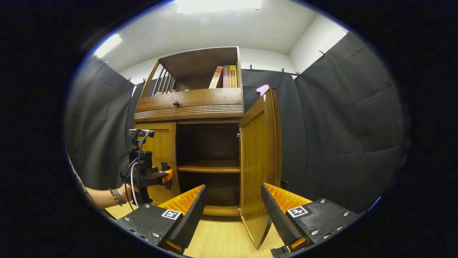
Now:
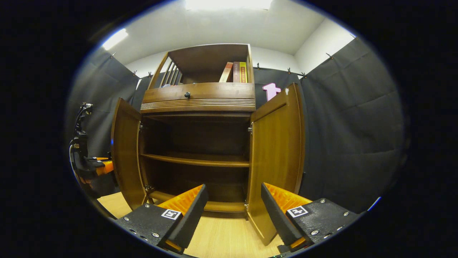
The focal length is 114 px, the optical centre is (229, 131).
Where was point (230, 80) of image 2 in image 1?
[220, 85]
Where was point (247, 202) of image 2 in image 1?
[240, 207]
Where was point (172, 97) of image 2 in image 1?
[162, 106]
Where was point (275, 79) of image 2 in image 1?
[269, 80]
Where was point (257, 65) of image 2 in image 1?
[250, 67]
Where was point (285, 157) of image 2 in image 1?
[265, 166]
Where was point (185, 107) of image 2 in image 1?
[175, 115]
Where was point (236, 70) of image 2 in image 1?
[226, 74]
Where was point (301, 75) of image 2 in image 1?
[295, 75]
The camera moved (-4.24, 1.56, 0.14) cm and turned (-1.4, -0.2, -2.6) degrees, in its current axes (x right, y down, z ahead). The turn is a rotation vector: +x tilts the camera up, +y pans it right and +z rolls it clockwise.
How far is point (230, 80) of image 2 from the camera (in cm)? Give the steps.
Match in image 1: (220, 85)
Lens distortion: too large to triangulate
Depth by eye ≈ 65.4 cm
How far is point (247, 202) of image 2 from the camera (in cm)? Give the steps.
Match in image 1: (240, 207)
Lens distortion: too large to triangulate
Depth by eye ≈ 40.9 cm
